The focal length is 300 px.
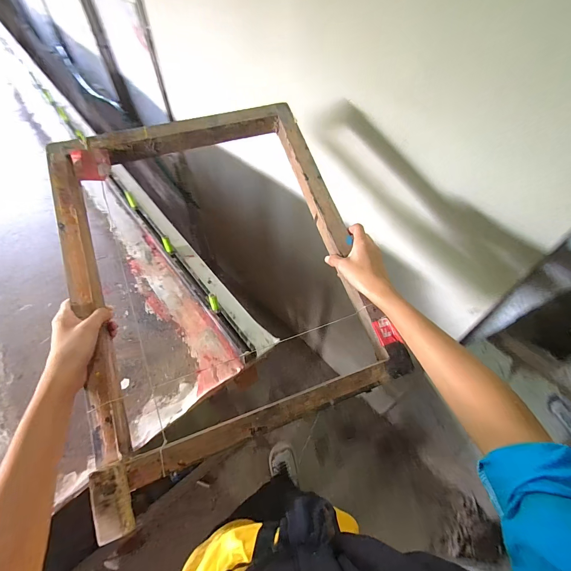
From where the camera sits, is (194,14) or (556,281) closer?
(556,281)

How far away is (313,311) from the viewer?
4.167ft

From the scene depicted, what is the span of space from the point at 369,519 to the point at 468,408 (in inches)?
40.75

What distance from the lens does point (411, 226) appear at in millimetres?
682

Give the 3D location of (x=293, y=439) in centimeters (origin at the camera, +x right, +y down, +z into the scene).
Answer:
(3.2, 60.9, 117.0)

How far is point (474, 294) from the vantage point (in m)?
0.643

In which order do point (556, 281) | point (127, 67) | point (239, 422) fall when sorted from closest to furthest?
point (239, 422)
point (556, 281)
point (127, 67)

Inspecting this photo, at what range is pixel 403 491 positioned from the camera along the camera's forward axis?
1.106m

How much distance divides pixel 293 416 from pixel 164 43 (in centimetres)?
116.8

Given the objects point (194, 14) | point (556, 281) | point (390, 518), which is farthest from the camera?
point (390, 518)

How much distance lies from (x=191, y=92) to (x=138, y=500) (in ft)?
4.743

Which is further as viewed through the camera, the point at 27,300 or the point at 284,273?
the point at 284,273

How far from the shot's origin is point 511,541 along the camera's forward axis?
0.771 ft

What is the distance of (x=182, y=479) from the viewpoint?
43.84 inches

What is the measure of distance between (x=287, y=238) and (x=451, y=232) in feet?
2.378

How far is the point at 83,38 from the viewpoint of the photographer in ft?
6.069

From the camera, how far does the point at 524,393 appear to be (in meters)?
1.322

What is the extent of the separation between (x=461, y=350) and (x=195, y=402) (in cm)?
40.0

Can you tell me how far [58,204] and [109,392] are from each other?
0.282 meters

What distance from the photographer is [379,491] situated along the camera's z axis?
111.4 cm

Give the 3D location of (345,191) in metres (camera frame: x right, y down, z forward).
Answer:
(0.155, -0.242, 0.766)

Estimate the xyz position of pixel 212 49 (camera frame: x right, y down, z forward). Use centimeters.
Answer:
(-22.3, -71.9, 90.3)

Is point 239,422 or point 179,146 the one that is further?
point 179,146
